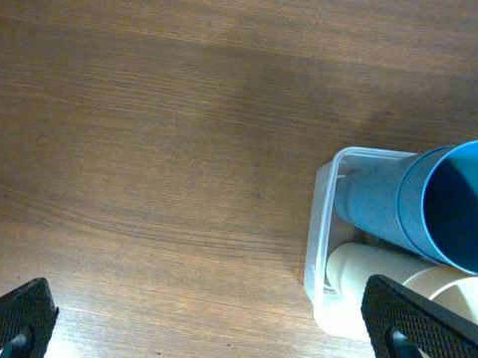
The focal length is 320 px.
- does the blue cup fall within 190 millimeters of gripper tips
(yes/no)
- No.
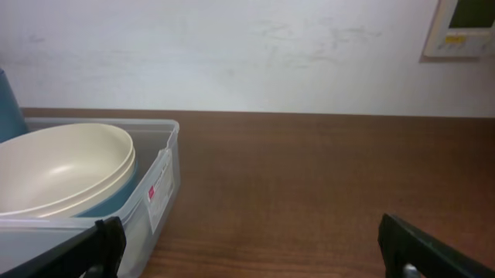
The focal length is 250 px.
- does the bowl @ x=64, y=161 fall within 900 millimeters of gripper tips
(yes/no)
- Yes.
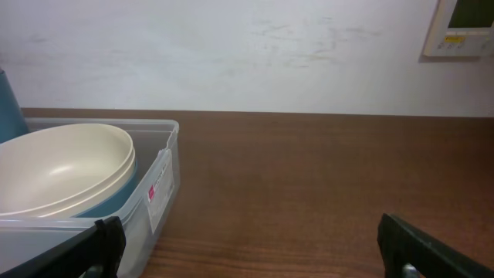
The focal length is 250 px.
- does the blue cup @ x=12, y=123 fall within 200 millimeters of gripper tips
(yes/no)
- No.
